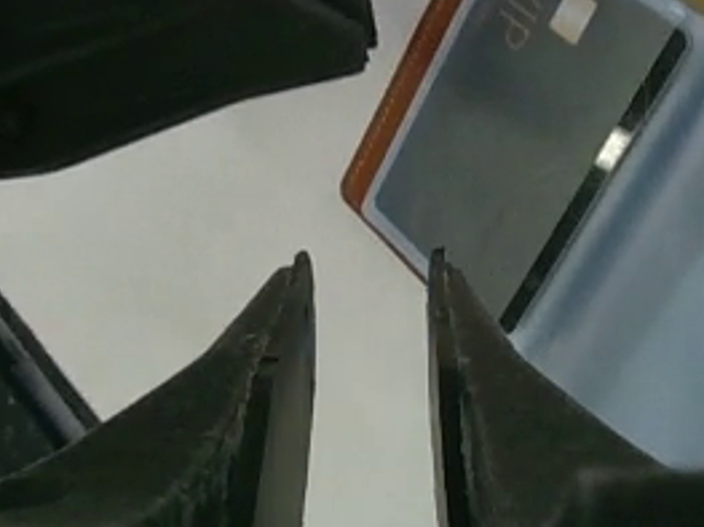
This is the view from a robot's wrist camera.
- what depth is the spot at pixel x=191, y=28 at
(A) 210 mm (B) 593 mm (C) 996 mm (D) 353 mm
- (A) 210 mm
- Farther one, the spot at pixel x=552, y=212 or the spot at pixel x=70, y=522?
(A) the spot at pixel x=552, y=212 (B) the spot at pixel x=70, y=522
- (A) the spot at pixel x=552, y=212
- Would you say the spot at pixel x=263, y=391 sits under 200 mm away from the camera?
(A) Yes (B) No
- (A) Yes
